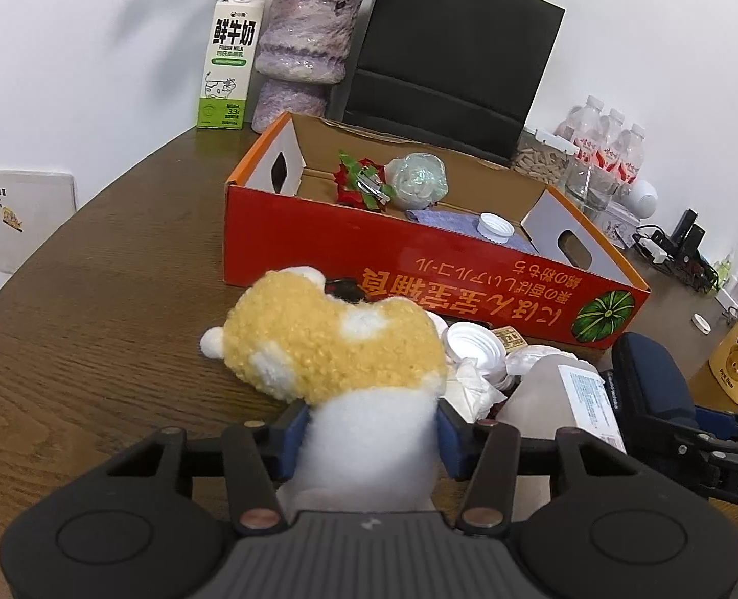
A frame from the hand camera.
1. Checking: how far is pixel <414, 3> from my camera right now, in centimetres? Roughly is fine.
40 cm
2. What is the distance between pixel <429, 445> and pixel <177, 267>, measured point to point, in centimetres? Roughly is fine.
21 cm
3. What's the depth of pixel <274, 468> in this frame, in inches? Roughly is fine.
4 in
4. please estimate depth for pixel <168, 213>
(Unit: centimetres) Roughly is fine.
30 cm
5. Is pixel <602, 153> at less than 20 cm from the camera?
No
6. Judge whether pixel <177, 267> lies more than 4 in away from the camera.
Yes
